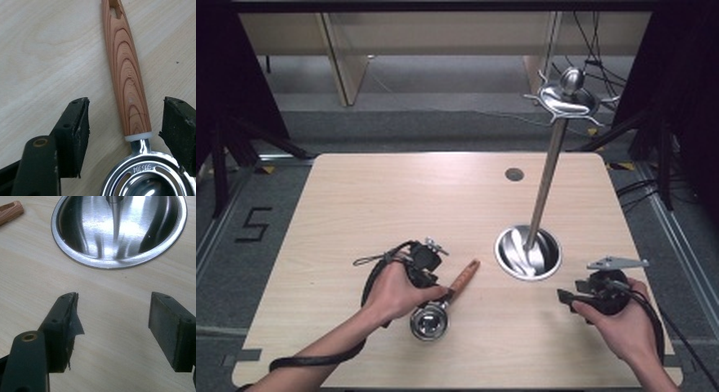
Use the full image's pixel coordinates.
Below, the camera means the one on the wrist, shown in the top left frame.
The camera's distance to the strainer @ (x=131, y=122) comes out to 12 cm.
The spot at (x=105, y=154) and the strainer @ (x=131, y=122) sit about 3 cm from each other.
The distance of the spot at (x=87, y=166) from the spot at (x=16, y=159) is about 5 cm.
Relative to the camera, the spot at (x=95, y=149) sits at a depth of 14 cm.
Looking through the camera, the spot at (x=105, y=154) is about 14 cm away.
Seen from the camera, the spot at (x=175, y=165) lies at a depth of 11 cm.
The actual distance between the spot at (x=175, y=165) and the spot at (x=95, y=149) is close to 6 cm.
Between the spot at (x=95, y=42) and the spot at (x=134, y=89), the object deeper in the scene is the spot at (x=95, y=42).
